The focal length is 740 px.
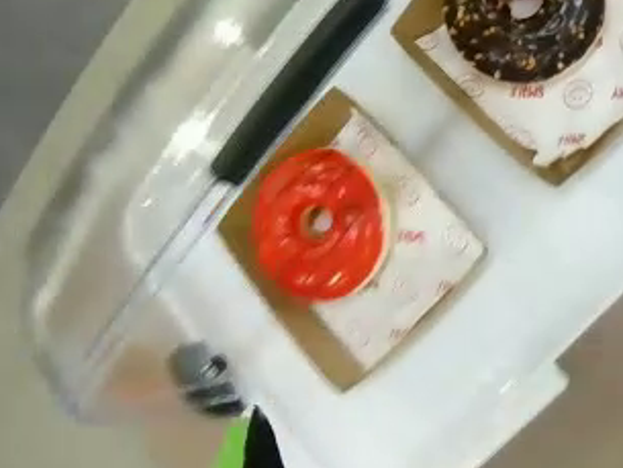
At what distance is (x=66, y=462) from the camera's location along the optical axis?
1646 millimetres

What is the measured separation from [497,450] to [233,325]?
19.6 centimetres

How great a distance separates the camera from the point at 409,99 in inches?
17.59

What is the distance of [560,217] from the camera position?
0.397 metres

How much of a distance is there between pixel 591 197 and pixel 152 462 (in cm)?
38.9

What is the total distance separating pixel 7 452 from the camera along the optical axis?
72.55 inches

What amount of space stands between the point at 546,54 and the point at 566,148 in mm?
53

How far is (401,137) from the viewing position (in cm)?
44.8

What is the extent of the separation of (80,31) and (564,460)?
1.849 metres

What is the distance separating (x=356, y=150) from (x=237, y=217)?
3.56 inches

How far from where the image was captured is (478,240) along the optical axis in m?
0.418

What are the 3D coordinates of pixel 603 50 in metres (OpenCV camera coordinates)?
(0.162, -0.102, 0.381)

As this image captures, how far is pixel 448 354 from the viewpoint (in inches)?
17.02

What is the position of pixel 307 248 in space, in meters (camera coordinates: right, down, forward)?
(-0.003, 0.009, 0.445)

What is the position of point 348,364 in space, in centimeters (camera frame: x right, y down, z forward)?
(2.2, 8.2, 46.1)

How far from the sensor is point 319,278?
44.5 centimetres

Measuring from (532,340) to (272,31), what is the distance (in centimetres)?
26.3

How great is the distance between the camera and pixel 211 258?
52.1 centimetres
